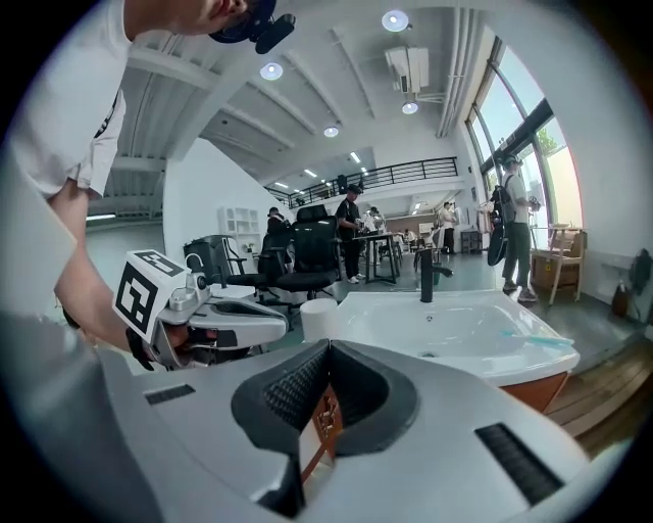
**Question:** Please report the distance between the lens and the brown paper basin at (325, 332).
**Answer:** This image doesn't seem to have a brown paper basin in it.

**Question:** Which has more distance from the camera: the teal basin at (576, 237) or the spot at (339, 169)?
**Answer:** I can't tell, because I don't see any teal basin.

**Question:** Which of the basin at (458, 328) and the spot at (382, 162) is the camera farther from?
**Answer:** The spot at (382, 162)

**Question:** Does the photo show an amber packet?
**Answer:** No

